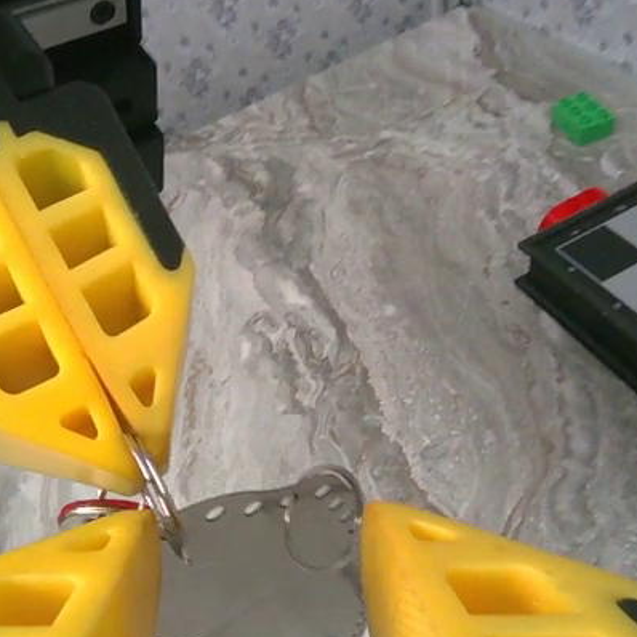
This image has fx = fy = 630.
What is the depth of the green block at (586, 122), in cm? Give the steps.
Real size ≈ 5.2 cm
Edges: (561, 99), (603, 138)
Size in the image = √((603 − 561)² + (138 − 99)²) = 57 px
Distance = focal length × real size / size in the image = 630 × 5.2 / 57 = 57.5 cm
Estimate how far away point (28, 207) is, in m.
0.108
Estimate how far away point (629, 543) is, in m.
0.338
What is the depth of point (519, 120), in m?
0.596
